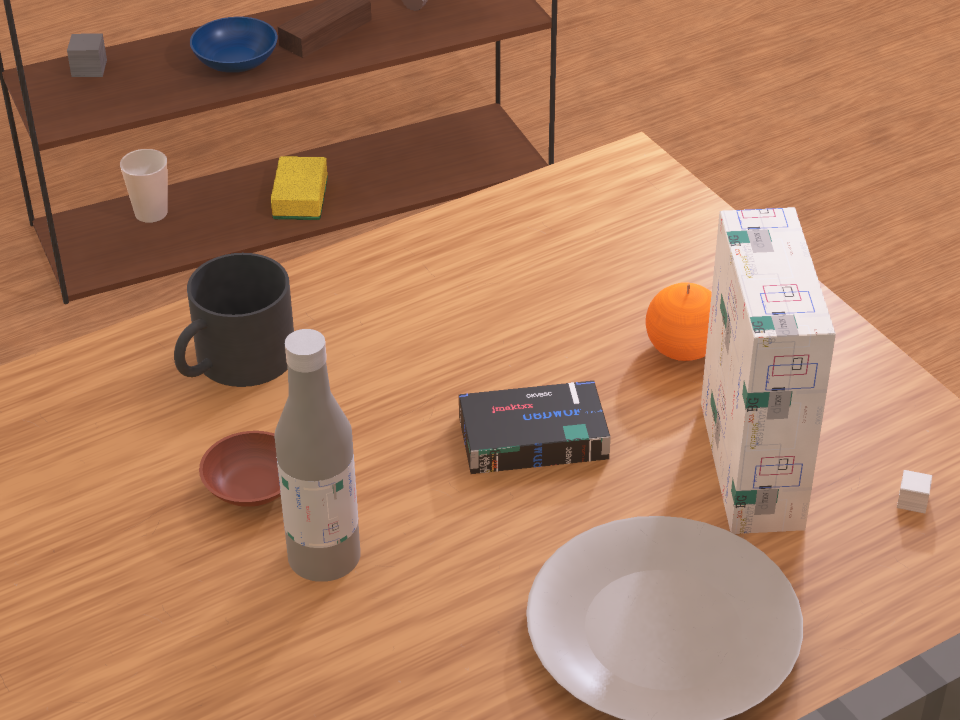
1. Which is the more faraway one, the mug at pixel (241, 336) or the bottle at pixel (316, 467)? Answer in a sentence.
The mug sits farther back.
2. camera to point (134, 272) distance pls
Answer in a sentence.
I'd say 2.78 metres.
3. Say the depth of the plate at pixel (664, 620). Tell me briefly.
1.48 metres from the camera.
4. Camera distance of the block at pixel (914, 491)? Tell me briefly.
Roughly 1.56 metres from the viewpoint.
